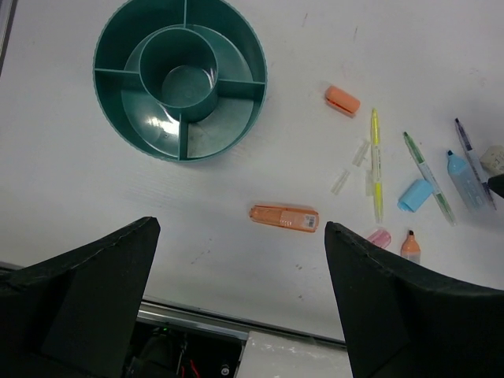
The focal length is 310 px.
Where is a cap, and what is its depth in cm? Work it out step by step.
Position in the image: (419, 192)
Endpoints: (403, 210), (428, 182)
Span in the image = √((428 - 403)² + (210 - 182)²) = 38 px
Physical span ≈ 4.7 cm
Depth = focal length · physical span / span in the image = 310 · 4.7 / 38 = 38.3 cm
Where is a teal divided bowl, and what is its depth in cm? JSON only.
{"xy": [179, 68], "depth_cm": 32.9}
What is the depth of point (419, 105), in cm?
39.0
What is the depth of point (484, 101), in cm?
39.8
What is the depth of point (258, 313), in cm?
39.7
